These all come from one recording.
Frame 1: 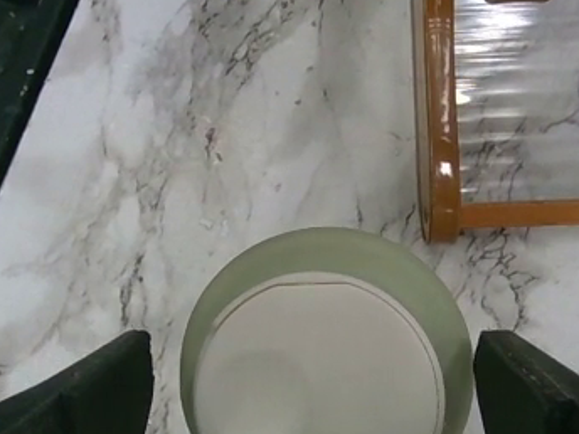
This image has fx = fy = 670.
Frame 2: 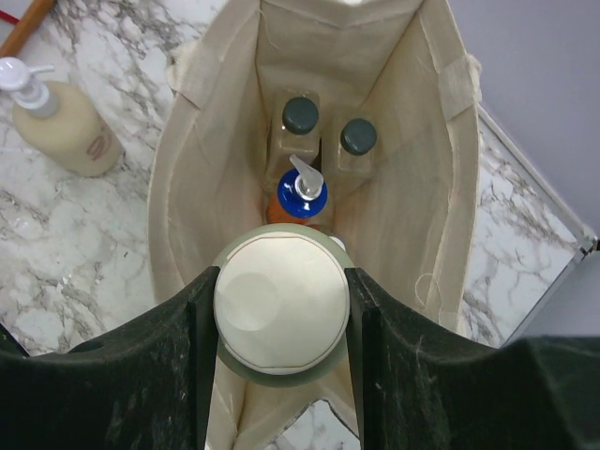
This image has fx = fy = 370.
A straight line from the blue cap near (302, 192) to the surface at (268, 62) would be 12.6 cm long.
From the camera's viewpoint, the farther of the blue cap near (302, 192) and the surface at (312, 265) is the blue cap near (302, 192).
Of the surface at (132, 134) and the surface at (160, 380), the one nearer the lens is the surface at (160, 380).
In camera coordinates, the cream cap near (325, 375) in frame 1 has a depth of 11.8 cm.
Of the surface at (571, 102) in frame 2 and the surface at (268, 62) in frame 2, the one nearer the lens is the surface at (268, 62) in frame 2.
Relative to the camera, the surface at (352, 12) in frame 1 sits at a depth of 28.2 cm.
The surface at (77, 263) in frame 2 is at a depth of 46.8 cm.
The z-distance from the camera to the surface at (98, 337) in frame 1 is 28.1 cm.
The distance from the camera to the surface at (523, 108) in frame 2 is 57.8 cm.
